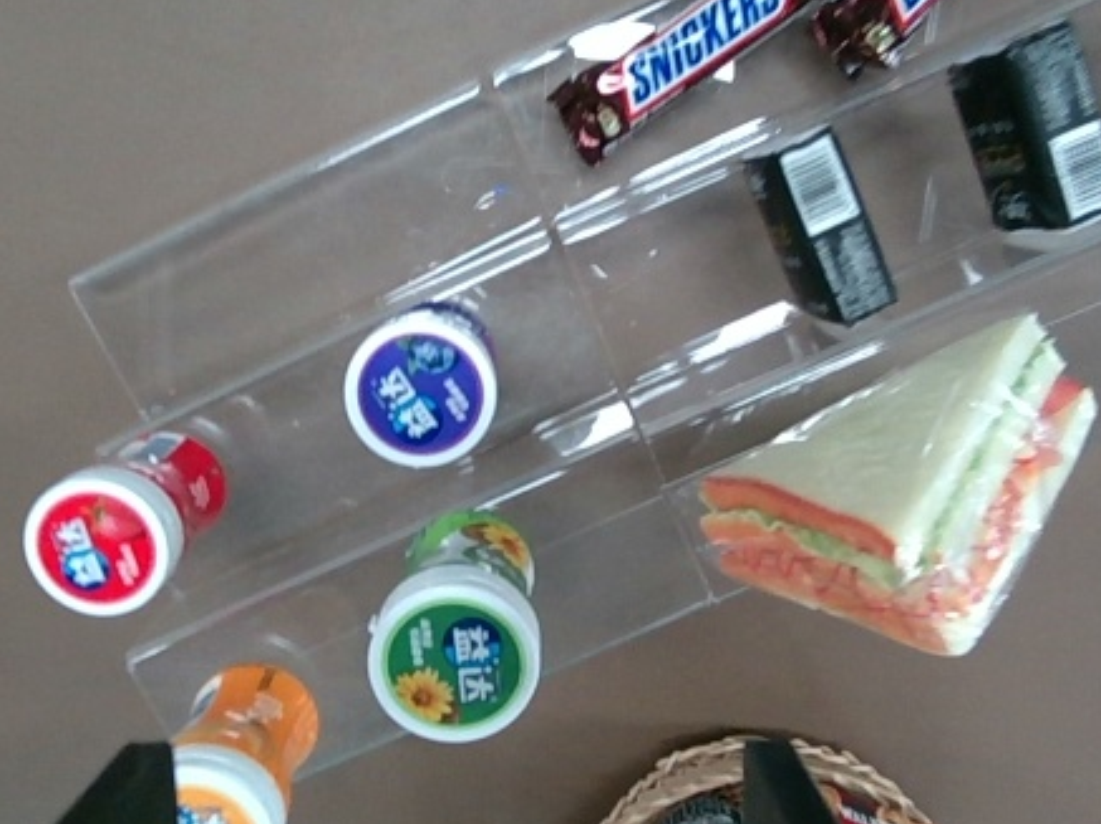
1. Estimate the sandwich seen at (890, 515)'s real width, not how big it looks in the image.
About 13.1 cm
